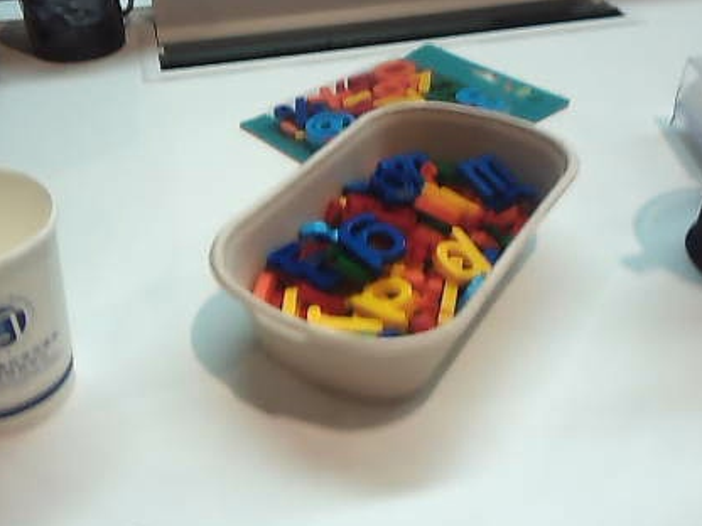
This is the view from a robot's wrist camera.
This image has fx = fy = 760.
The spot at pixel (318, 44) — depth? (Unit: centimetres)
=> 60.1 cm
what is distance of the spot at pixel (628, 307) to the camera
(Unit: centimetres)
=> 36.0 cm
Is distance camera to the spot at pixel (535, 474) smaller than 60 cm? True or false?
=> true
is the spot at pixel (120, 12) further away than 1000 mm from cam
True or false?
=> false
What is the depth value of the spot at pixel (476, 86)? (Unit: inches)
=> 21.1 in
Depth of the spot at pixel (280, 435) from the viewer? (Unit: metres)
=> 0.298 m
